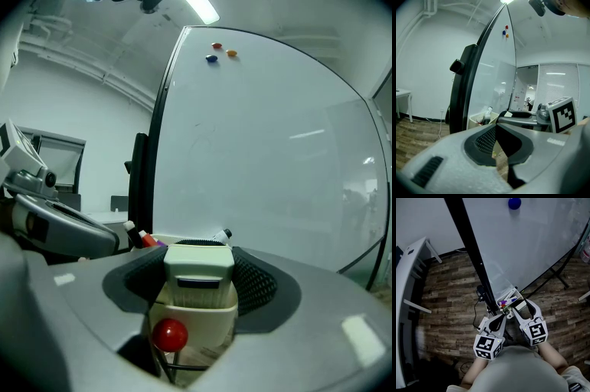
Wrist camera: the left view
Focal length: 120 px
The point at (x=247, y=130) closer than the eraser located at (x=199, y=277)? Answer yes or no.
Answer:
no
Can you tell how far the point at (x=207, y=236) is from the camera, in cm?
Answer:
17.4 cm
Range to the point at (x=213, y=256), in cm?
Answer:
8.0 cm
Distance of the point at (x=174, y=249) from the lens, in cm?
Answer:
8.9 cm
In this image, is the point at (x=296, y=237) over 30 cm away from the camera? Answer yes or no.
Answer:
no
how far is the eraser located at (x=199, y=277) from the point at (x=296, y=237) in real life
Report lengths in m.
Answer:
0.208 m
